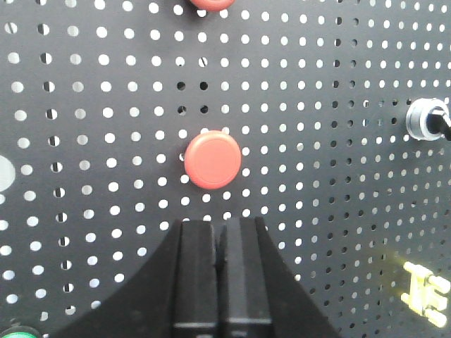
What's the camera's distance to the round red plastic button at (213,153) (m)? The camera is 0.225m from the round red plastic button at (213,153).
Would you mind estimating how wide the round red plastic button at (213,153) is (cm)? I'd say 3.7cm.
